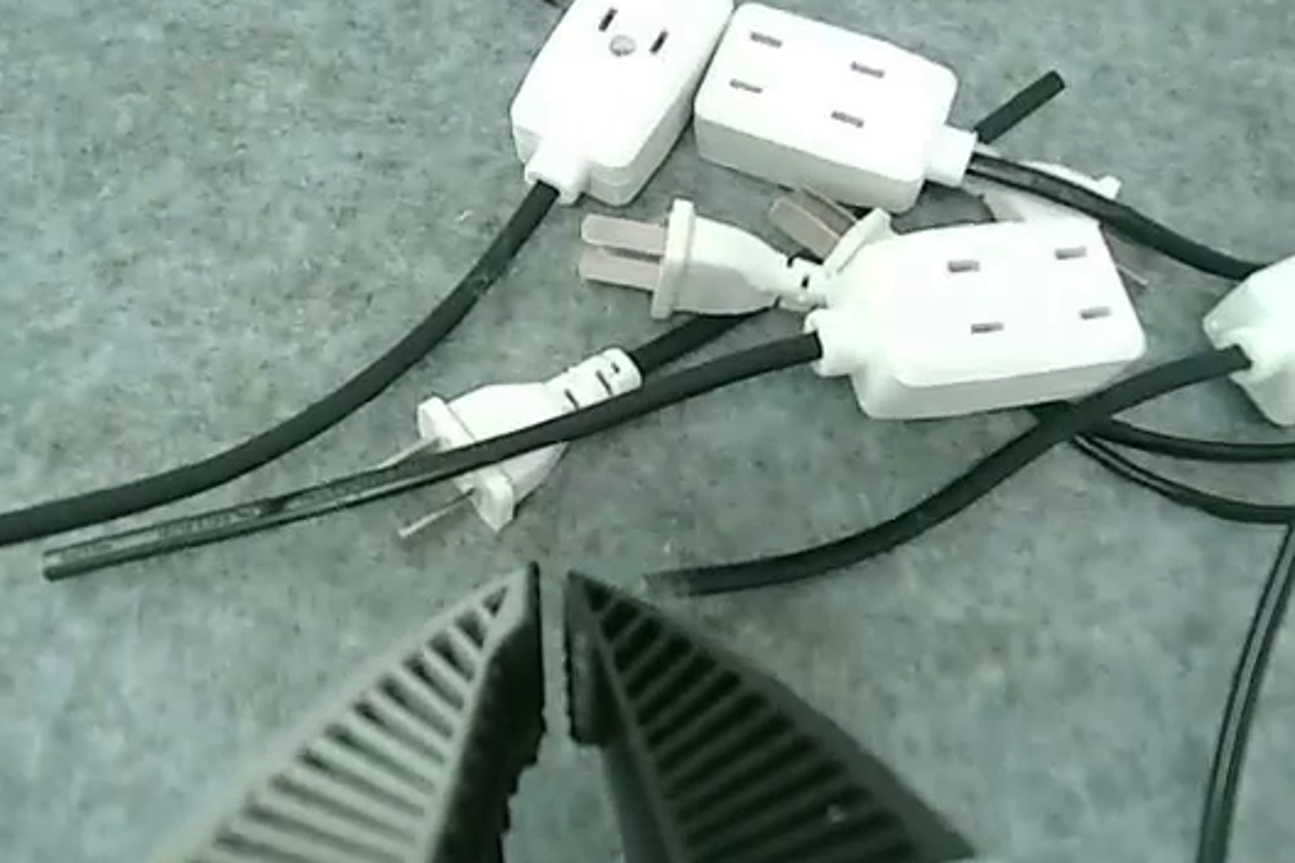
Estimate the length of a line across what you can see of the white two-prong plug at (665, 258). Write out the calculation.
Physical size ≈ 3.8 cm
Endpoints: (579, 263), (780, 252)
Size in the image = √((780 − 579)² + (263 − 252)²) = 201 px
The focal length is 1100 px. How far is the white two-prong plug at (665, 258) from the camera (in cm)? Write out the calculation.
Distance = focal length × physical size / size in the image = 1100 × 3.8 / 201 = 20.8 cm
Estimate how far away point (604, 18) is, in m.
0.229
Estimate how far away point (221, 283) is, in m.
0.211
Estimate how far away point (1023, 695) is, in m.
0.192
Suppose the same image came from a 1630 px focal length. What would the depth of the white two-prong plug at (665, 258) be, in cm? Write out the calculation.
Distance = focal length × physical size / size in the image = 1630 × 3.8 / 201 = 30.8 cm
